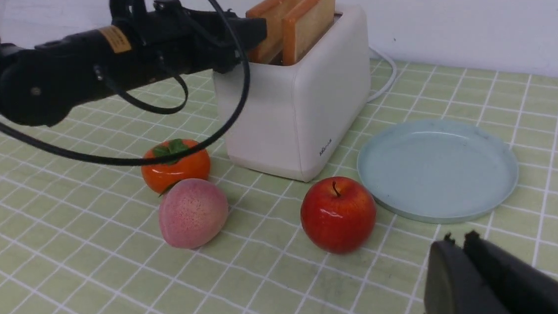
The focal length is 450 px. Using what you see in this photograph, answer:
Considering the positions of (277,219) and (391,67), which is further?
(391,67)

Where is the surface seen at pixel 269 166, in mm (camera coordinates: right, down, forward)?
(-12, 12, 573)

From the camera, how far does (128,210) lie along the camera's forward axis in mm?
605

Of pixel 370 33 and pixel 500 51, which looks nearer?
pixel 500 51

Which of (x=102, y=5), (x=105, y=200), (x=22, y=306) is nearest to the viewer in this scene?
(x=22, y=306)

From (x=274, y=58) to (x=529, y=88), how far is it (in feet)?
1.364

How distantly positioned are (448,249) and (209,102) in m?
0.730

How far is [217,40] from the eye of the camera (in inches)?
16.93

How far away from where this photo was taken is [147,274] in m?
0.511

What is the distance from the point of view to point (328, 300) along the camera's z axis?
17.64 inches

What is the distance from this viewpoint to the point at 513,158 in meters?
0.546

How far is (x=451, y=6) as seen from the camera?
0.719 metres

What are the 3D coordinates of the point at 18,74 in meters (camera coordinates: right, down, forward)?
(-0.193, -0.061, 0.337)

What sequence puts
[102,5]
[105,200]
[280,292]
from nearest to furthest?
[280,292] < [105,200] < [102,5]

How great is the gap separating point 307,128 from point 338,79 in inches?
3.34

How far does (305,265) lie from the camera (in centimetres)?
48.7

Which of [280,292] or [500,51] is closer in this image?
[280,292]

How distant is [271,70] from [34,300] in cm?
37.0

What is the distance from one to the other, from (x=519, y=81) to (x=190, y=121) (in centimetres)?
53.0

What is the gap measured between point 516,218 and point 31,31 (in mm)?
1362

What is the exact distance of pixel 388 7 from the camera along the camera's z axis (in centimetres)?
77.2

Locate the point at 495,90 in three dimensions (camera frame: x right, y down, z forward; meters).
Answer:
(0.333, -0.103, 0.693)

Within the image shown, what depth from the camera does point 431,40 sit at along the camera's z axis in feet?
2.518
